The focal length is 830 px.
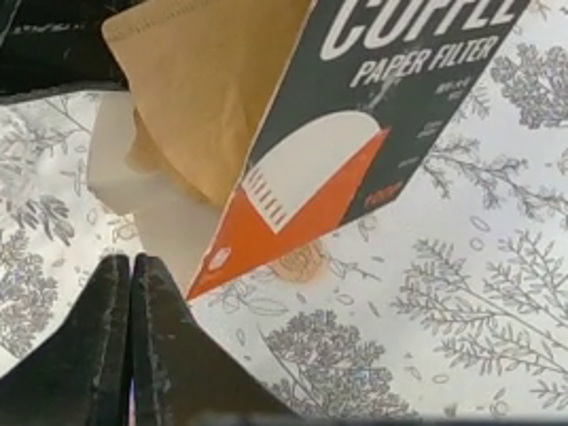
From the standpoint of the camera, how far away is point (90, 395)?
84 millimetres

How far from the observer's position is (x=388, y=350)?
43.7 centimetres

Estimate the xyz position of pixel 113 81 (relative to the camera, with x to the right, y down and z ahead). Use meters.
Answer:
(-0.054, -0.042, 0.259)

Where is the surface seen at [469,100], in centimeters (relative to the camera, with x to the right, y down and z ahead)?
(10.0, -6.3, 48.1)

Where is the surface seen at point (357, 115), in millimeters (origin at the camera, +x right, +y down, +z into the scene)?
(22, -31, 269)

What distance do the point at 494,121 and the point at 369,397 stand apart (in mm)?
166

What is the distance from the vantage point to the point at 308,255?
1.483ft

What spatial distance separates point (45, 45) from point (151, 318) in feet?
0.467

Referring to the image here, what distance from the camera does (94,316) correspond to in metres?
0.108

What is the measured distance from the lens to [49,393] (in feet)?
0.272

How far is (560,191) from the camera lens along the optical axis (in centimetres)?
46.6

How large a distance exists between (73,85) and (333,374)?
239 millimetres

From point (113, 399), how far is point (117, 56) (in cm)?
16.8

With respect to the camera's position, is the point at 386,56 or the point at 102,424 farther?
the point at 386,56

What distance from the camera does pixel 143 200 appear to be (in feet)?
0.929

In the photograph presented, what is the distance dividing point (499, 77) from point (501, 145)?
0.041 metres

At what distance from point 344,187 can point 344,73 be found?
0.067 metres

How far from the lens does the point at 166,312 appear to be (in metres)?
0.112

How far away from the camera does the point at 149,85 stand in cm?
24.3
